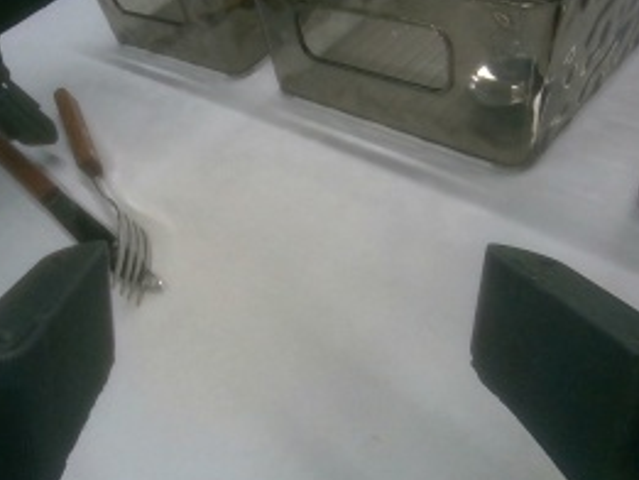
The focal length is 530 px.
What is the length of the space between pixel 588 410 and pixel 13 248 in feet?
0.90

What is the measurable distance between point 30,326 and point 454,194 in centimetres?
19.9

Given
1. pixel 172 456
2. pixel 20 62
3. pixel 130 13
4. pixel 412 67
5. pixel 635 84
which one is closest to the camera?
pixel 172 456

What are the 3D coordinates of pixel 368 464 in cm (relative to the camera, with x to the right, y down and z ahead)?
(1.5, 7.0, 16.9)

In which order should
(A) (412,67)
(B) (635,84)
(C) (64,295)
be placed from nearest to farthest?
(C) (64,295), (A) (412,67), (B) (635,84)

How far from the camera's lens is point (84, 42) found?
16.37 inches

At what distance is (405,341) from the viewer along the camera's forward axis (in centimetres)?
19.5

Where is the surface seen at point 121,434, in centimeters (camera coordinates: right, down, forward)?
(-7.3, 7.2, 18.7)

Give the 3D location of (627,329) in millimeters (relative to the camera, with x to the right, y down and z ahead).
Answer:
(40, 12, 76)

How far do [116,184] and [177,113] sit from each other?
2.52 inches

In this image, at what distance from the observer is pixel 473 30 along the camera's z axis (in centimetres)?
20.1

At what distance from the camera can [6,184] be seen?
1.000 feet

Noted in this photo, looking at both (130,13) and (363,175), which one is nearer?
(363,175)

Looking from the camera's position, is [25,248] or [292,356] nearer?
[292,356]

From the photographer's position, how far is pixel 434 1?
0.667ft

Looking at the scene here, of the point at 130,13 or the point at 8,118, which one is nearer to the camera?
the point at 8,118

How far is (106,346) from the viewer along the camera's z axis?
0.09m

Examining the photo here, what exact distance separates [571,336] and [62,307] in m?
0.07

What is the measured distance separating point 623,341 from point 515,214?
0.16 metres

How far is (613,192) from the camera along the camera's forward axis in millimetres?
224

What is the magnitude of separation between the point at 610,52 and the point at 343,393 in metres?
0.19

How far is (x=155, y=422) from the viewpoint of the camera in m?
0.19

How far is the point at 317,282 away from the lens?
0.22 m
